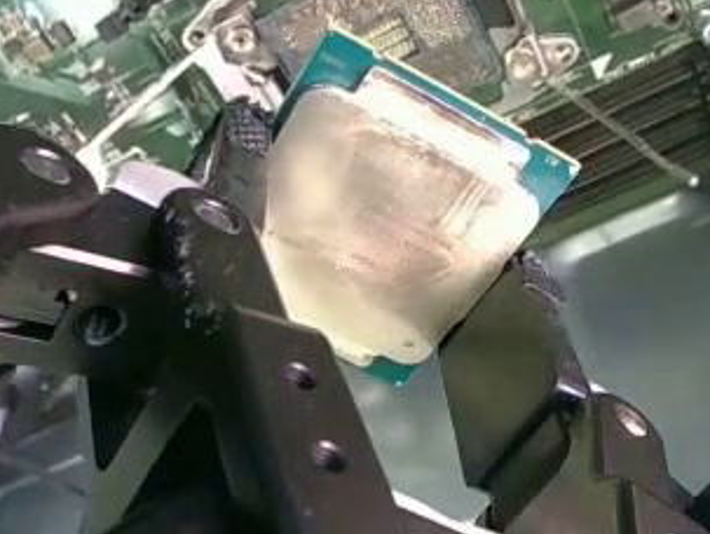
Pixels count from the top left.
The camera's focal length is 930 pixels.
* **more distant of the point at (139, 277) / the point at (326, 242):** the point at (326, 242)
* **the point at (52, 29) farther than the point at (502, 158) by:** 0.134m
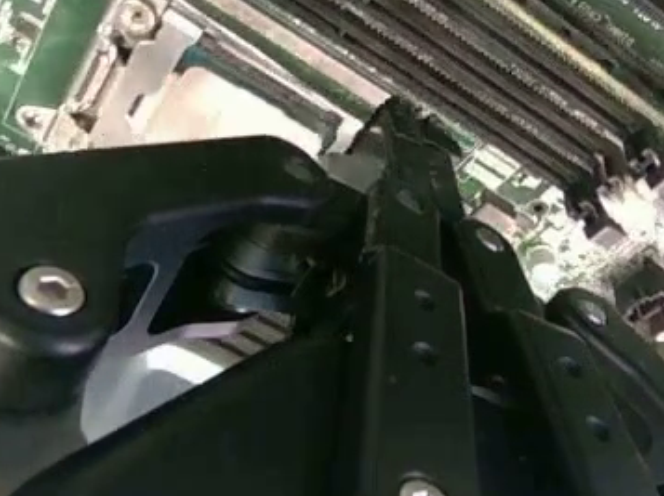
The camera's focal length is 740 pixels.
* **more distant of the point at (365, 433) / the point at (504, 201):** the point at (504, 201)
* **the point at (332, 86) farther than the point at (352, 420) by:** 0.105m
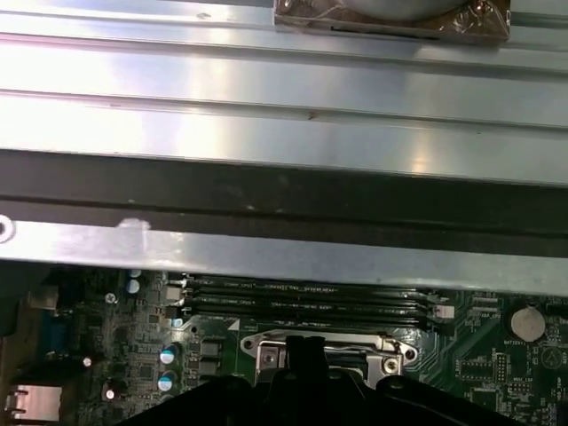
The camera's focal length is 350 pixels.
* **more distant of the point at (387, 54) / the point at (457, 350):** the point at (387, 54)
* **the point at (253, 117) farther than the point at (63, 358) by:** 0.044m
